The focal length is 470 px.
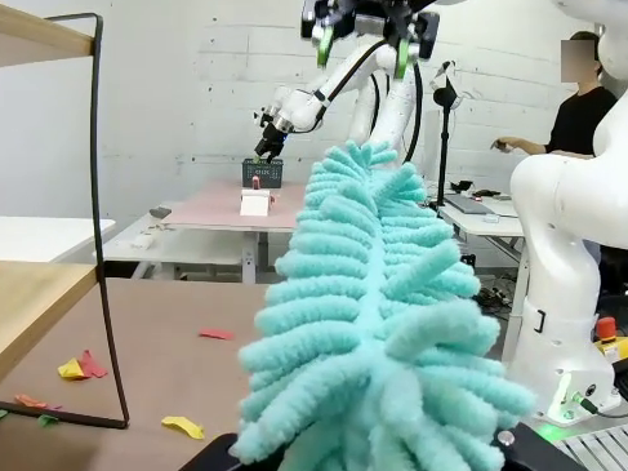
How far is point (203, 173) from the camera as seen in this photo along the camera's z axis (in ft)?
10.625

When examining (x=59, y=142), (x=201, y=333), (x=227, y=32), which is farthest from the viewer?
(x=227, y=32)

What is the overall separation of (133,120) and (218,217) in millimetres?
1904

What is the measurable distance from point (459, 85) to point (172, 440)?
3.383 meters

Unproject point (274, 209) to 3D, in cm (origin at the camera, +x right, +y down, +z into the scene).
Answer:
(-15.4, -9.9, 179.0)

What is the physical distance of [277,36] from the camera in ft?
10.082

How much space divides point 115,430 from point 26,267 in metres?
0.170

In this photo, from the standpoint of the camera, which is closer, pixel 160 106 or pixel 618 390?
pixel 618 390

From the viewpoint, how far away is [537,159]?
0.646 meters

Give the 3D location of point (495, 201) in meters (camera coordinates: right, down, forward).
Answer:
(0.917, -0.172, 2.234)

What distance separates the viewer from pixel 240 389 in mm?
474

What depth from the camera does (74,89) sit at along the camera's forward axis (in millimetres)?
2354

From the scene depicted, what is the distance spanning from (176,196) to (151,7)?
1.397 metres

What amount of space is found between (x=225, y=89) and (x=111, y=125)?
863mm

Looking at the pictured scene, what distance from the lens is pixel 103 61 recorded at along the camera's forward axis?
2.964m

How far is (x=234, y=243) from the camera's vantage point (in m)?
1.881

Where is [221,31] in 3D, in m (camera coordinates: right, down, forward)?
(-0.662, -1.426, 3.023)

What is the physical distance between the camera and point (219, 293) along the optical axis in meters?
0.731

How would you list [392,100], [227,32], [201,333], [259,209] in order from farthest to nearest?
[227,32] → [259,209] → [392,100] → [201,333]

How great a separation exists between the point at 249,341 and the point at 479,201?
6.145 ft

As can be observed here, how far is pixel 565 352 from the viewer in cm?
59.9

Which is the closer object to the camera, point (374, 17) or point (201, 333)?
point (374, 17)
